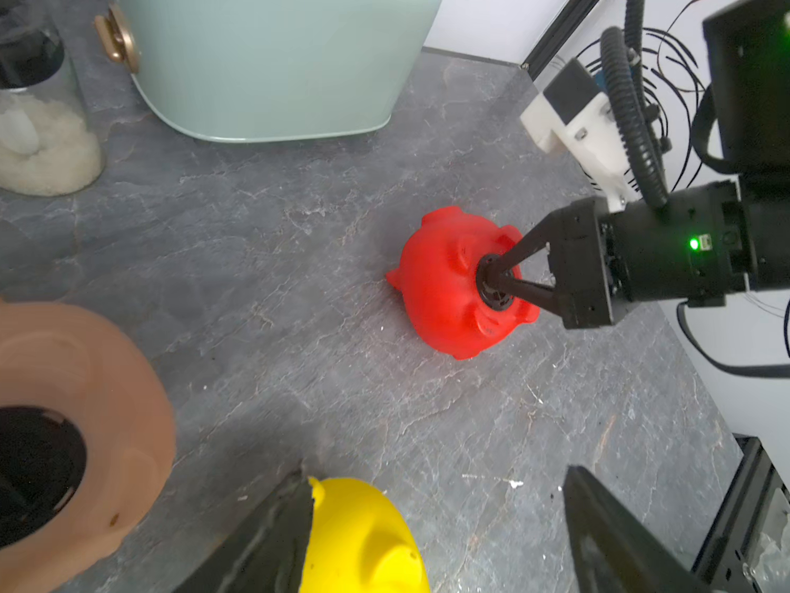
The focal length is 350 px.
How far away from the viewer does the glossy red plastic piggy bank at (x=442, y=283) sit in centimetres? A rough figure will do. Reply in plain English.
Answer: In this image, the depth of the glossy red plastic piggy bank at (x=442, y=283) is roughly 27 cm.
Give the horizontal offset in the image from the fingertips to the pale pink plastic piggy bank at (x=43, y=366). In centimetres, please. A rough figure will do. Reply in plain English.
Answer: The side offset from the fingertips to the pale pink plastic piggy bank at (x=43, y=366) works out to 15 cm to the left.
With 2.7 cm more along my pointing direction, would I still be short of the pale pink plastic piggy bank at (x=43, y=366)? Return a boolean.
Answer: True
